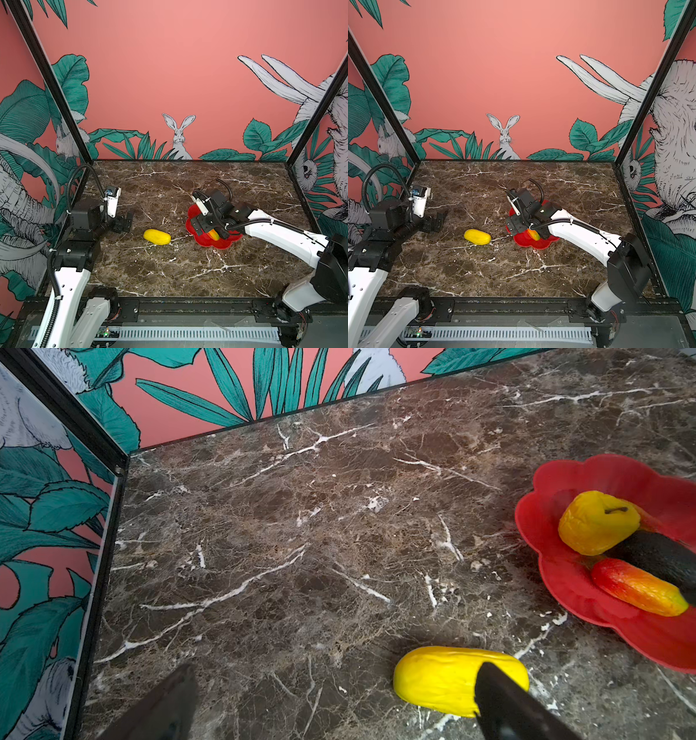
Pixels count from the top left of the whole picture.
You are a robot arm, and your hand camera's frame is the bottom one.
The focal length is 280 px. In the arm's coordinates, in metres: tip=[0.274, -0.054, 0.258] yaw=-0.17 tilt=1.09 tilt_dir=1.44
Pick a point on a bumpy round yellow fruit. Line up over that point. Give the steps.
Bumpy round yellow fruit: pixel (597, 522)
Going straight down, the gripper lands at: (354, 717)
Offset right in the image ~ 0.288 m
Offset up in the image ~ 0.166 m
Image right, in the arm's axes = (cos(yaw), sin(yaw)) = (cos(-0.17), sin(-0.17)) = (0.986, -0.169)
Image up, in the arm's axes = (-sin(yaw), cos(yaw)) = (0.169, 0.986)
Move = offset right * image right + offset up * image up = 0.288 * (0.986, -0.169) + 0.166 * (0.169, 0.986) = (0.312, 0.115) m
Target = tip + move = (0.274, -0.054) + (0.312, 0.115) = (0.586, 0.061) m
Distance to move = sqrt(0.312**2 + 0.115**2) = 0.333 m
Lined up to begin with (within 0.02 m)? 0.333 >= 0.02, so no
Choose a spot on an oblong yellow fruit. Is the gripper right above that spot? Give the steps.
Oblong yellow fruit: pixel (436, 683)
Going straight down, the gripper lands at: (354, 717)
Offset right in the image ~ 0.079 m
Offset up in the image ~ 0.022 m
Image right, in the arm's axes = (cos(yaw), sin(yaw)) = (cos(-0.17), sin(-0.17)) = (0.986, -0.169)
Image up, in the arm's axes = (-sin(yaw), cos(yaw)) = (0.169, 0.986)
Move = offset right * image right + offset up * image up = 0.079 * (0.986, -0.169) + 0.022 * (0.169, 0.986) = (0.082, 0.008) m
Target = tip + move = (0.274, -0.054) + (0.082, 0.008) = (0.356, -0.046) m
Distance to move = sqrt(0.082**2 + 0.008**2) = 0.082 m
Lined up (within 0.02 m)? 0.082 >= 0.02, so no
